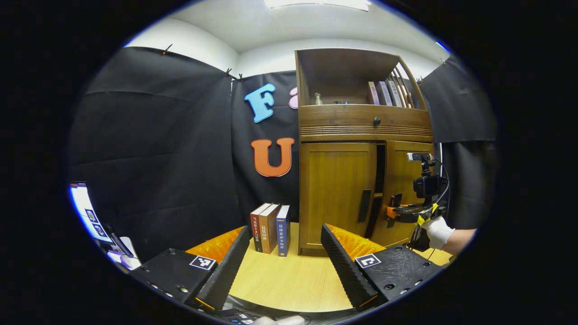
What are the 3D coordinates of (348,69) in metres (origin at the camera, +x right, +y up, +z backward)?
(0.353, 0.627, -0.608)

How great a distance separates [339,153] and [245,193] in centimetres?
86.0

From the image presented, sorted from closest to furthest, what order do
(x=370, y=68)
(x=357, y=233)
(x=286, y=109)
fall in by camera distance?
1. (x=357, y=233)
2. (x=370, y=68)
3. (x=286, y=109)

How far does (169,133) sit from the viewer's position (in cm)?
60.3

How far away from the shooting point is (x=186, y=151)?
27.93 inches

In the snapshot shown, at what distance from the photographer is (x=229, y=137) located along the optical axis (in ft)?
3.321

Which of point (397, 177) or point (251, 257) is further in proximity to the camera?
point (251, 257)

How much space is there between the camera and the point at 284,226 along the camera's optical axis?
54.8 cm

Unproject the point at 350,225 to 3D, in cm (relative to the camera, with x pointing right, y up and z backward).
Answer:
(24.8, -27.4, -48.6)

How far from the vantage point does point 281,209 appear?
25.48 inches

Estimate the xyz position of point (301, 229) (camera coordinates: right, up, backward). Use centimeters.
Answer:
(5.8, -30.7, -54.6)

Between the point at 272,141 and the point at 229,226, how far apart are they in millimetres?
815

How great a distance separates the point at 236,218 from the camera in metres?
1.018

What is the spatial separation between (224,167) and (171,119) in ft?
1.748

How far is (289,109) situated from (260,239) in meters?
0.975

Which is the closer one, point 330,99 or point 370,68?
point 370,68

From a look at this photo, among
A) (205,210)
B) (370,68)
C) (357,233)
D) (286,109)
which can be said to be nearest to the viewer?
(357,233)

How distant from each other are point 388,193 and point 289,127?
0.807 metres

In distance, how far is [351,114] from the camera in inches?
17.83

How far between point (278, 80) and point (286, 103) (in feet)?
0.864

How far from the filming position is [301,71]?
1.828 ft

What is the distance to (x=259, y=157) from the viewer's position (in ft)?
3.471

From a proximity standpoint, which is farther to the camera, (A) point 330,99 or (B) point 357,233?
(A) point 330,99
